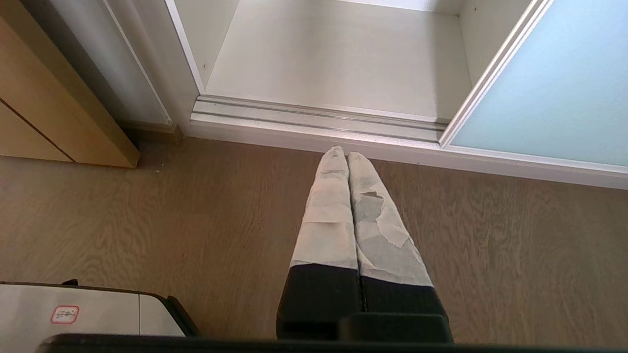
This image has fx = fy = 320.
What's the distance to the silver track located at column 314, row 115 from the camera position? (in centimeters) ~83.2 cm
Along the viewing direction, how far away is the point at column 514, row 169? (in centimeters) ~83.4 cm
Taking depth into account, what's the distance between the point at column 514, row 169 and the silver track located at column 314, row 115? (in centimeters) ~55.5 cm
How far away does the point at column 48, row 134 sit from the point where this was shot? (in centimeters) ~67.7 cm
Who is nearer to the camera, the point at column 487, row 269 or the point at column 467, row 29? The point at column 487, row 269
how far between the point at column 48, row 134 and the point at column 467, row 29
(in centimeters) ~112.3 cm
